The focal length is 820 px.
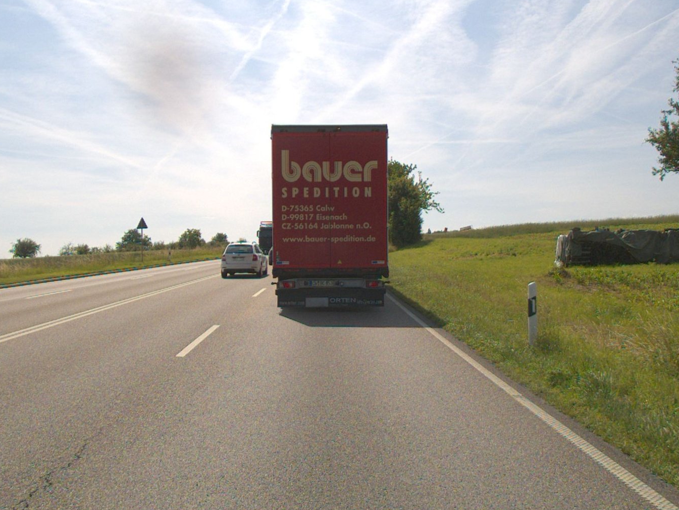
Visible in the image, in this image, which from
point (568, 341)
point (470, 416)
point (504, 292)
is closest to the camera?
point (470, 416)

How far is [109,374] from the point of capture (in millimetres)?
9414

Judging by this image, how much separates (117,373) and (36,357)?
199cm

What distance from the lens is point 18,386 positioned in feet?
28.2

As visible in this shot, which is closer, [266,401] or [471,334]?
[266,401]

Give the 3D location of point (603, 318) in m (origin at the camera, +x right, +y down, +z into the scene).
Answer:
(5.33, 1.22, 16.66)

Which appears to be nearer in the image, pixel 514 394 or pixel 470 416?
pixel 470 416

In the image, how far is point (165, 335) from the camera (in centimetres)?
1334

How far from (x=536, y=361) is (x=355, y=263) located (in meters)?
7.92

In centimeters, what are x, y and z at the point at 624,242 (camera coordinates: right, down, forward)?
(1349, -59, 3901)

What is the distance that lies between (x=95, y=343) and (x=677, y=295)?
16912mm

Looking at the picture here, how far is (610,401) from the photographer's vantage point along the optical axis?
7.53m

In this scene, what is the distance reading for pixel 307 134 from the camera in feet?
56.6

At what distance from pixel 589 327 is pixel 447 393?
821cm

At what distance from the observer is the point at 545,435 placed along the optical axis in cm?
653

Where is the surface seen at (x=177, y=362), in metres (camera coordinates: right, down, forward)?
(-2.07, 1.30, 10.38)

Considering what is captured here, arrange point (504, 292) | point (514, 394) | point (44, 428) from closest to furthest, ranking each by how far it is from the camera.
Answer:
point (44, 428) → point (514, 394) → point (504, 292)

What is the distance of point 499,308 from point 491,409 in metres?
11.0

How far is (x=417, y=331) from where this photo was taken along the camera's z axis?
1420cm

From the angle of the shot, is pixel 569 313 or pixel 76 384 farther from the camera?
pixel 569 313

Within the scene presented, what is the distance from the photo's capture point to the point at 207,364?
10200 millimetres

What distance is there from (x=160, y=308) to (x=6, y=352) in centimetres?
760

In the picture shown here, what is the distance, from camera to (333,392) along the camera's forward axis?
842 cm
